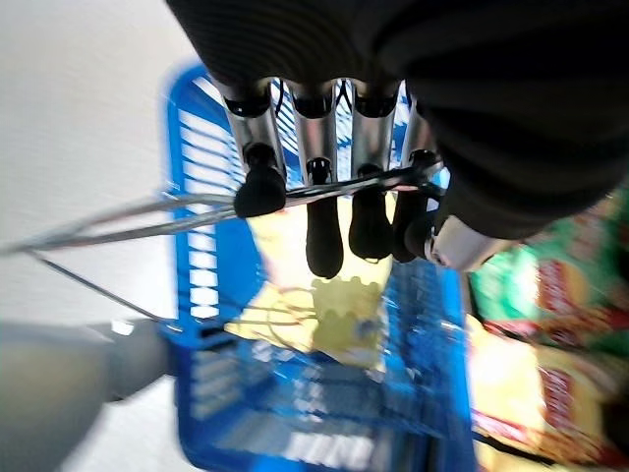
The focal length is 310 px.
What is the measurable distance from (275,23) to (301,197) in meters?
0.07

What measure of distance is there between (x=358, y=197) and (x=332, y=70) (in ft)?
0.22

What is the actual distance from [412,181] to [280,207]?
2.27 inches

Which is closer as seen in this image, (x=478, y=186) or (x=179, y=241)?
(x=478, y=186)

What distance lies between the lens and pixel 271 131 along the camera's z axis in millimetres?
112

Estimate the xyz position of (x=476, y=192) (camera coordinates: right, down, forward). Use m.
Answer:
(0.034, -0.013, 0.067)

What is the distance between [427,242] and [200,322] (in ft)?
0.89

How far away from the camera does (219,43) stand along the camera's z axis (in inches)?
2.71

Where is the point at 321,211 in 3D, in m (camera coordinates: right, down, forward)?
(0.000, -0.018, 0.135)

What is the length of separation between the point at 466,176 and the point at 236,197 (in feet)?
0.24

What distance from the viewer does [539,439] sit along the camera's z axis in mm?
392

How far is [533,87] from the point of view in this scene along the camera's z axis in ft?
0.15

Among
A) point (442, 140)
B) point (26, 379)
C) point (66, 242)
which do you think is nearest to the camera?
point (442, 140)

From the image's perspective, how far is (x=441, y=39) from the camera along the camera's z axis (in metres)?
0.05

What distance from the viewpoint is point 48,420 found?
0.16 metres

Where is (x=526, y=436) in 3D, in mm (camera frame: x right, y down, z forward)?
(264, 235, 396)

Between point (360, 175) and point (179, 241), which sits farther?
point (179, 241)

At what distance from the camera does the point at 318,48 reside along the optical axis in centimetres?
6.6

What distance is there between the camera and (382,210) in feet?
0.44

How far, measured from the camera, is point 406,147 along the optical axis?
0.13 meters

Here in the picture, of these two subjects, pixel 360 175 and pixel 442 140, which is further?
pixel 360 175

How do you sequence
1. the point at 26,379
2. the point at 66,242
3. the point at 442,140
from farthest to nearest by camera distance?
1. the point at 66,242
2. the point at 26,379
3. the point at 442,140

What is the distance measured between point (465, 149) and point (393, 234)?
7.4 centimetres
